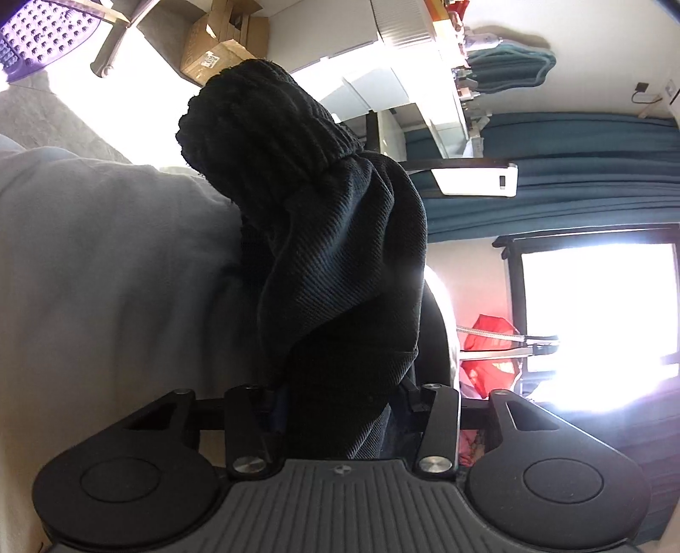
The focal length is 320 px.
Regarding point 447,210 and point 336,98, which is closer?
point 336,98

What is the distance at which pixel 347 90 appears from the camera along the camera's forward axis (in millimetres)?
1003

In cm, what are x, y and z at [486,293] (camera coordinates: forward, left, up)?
(181.9, -86.3, 1.1)

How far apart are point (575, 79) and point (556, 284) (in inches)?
51.89

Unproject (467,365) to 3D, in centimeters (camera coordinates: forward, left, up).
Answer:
(154.8, -63.7, -36.3)

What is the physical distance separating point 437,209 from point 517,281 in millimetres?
678

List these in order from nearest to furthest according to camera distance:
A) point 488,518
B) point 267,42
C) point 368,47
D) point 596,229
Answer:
point 488,518 < point 368,47 < point 267,42 < point 596,229

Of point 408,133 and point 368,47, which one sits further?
point 408,133

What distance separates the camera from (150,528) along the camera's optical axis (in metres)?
0.04

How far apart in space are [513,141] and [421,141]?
618mm

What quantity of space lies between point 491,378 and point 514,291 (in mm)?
627

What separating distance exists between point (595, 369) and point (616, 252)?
0.80 m

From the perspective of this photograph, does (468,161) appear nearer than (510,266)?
Yes

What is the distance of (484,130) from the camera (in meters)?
1.74

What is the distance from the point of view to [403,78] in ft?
3.04

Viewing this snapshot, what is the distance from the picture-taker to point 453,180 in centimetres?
132.6

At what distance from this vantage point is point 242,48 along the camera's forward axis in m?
0.81

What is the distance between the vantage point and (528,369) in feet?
5.92

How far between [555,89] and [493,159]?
0.96m

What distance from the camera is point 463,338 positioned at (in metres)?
1.54

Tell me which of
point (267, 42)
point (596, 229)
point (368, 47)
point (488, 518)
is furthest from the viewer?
point (596, 229)

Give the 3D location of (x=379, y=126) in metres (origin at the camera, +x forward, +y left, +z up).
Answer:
(1.352, -0.162, 0.796)

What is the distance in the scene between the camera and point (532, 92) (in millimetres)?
1367
